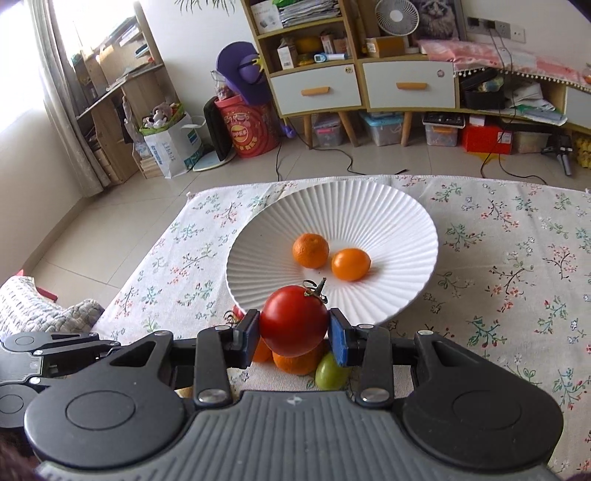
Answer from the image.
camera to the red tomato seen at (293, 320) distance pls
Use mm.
Roughly 121 mm.

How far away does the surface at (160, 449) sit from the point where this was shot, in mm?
Roughly 37 mm.

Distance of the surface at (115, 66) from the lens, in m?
Roughly 1.419 m.

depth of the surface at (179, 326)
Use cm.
Roughly 29.2 cm.

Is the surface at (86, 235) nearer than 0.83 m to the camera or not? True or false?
False.

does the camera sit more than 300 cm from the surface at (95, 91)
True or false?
False.

